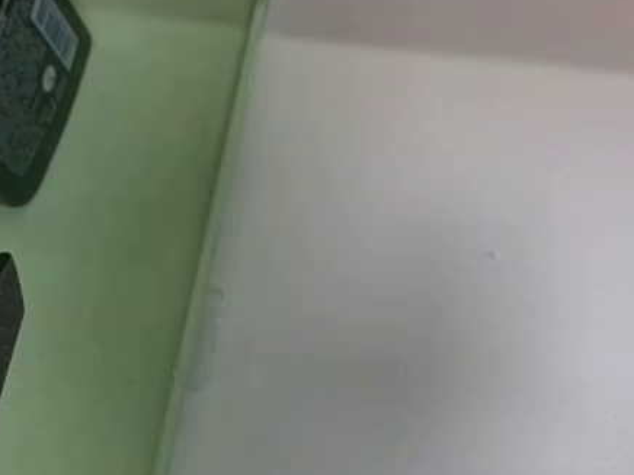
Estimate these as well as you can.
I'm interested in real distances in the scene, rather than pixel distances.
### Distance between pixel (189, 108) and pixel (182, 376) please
8.7 cm

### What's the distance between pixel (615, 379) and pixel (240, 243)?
11.6 cm

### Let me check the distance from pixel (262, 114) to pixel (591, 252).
10.9 cm

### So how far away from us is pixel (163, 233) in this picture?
28.8 cm

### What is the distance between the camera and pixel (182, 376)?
26.8 cm

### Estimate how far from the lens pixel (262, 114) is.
30.1 cm

